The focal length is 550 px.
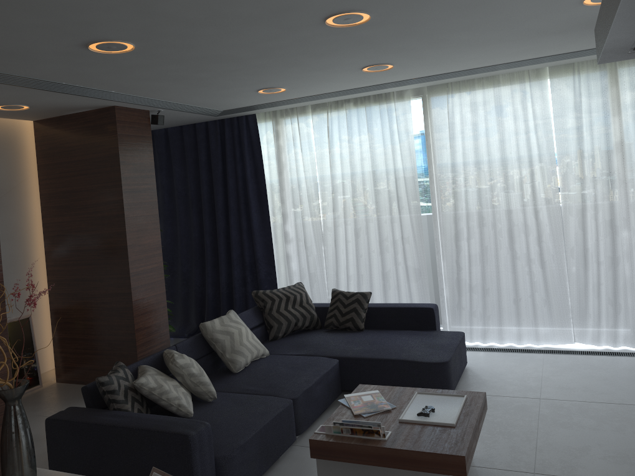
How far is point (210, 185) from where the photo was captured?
6508mm

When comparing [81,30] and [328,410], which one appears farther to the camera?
[328,410]

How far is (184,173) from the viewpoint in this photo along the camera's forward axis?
21.7ft

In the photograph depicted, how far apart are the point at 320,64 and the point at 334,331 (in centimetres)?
244

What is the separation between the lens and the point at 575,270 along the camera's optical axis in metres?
5.04

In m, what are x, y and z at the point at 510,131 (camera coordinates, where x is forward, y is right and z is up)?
(5.13, 1.82, 1.00)

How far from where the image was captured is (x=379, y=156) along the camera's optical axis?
18.7 ft

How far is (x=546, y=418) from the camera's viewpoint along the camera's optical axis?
147 inches

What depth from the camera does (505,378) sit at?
451cm

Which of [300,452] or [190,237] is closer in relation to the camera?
[300,452]

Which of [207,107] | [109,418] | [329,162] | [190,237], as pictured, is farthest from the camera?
[190,237]

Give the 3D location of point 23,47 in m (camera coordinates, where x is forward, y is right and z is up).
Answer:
(2.93, -1.61, 1.04)

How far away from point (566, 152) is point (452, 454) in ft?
10.8

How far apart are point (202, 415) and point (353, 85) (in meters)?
3.04

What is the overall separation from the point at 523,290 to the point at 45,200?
15.2 ft

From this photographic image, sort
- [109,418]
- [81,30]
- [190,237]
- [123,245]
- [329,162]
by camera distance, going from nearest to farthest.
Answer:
[81,30] → [109,418] → [123,245] → [329,162] → [190,237]

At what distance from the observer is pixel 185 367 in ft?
11.9

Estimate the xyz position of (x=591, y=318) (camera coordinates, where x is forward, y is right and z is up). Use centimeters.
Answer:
(503, 246, -72)

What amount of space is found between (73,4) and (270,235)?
4.03m

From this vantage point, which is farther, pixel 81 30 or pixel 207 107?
pixel 207 107

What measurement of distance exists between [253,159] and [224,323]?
240 cm

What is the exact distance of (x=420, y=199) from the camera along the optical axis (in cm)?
566

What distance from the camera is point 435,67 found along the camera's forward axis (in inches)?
175
